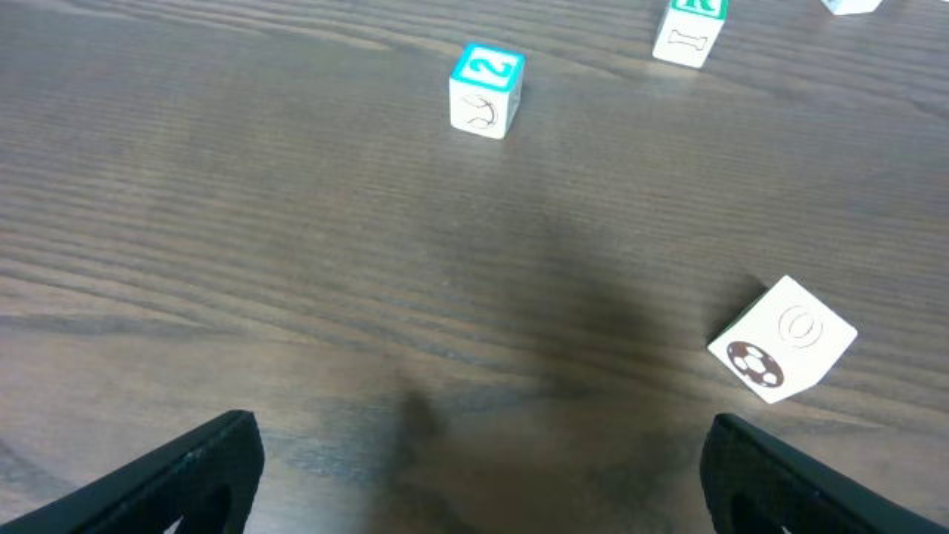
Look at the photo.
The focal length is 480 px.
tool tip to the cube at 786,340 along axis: 0.067 m.
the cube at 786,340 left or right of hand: Right.
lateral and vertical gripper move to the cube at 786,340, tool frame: Right by 0.107 m / down by 0.024 m.
